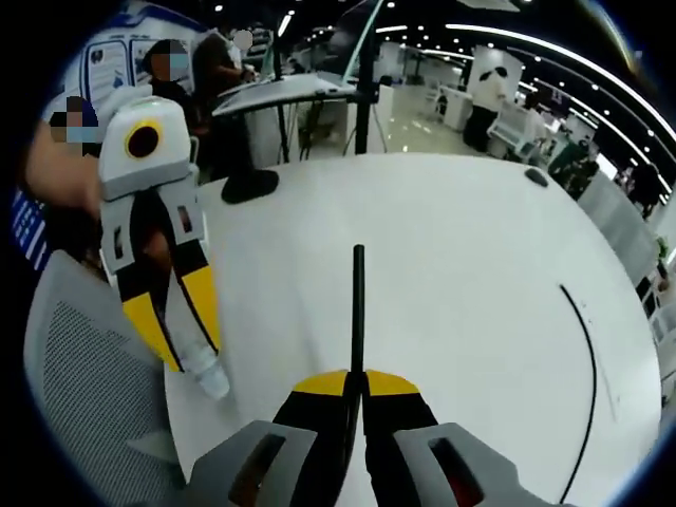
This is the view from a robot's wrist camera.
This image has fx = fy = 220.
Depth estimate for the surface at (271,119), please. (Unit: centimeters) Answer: 124.5 centimeters
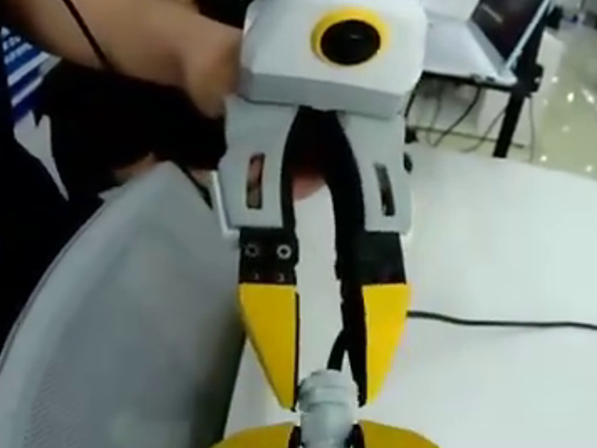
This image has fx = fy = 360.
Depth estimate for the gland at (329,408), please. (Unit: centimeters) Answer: 10.9 centimeters
